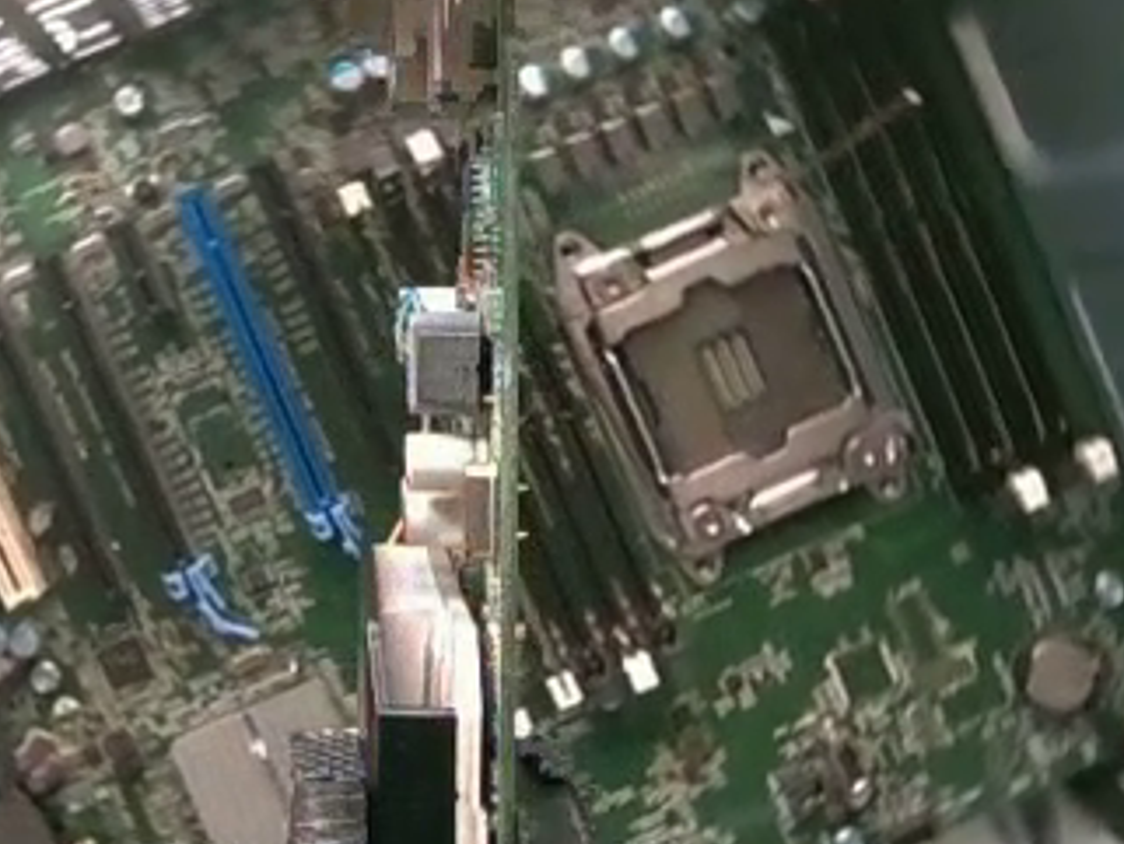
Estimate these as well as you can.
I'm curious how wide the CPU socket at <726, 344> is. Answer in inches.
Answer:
3.0 inches
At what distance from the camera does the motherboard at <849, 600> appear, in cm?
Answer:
37.7 centimetres
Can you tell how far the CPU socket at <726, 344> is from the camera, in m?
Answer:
0.374 metres
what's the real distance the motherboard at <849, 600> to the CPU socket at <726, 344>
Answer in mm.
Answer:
78 millimetres
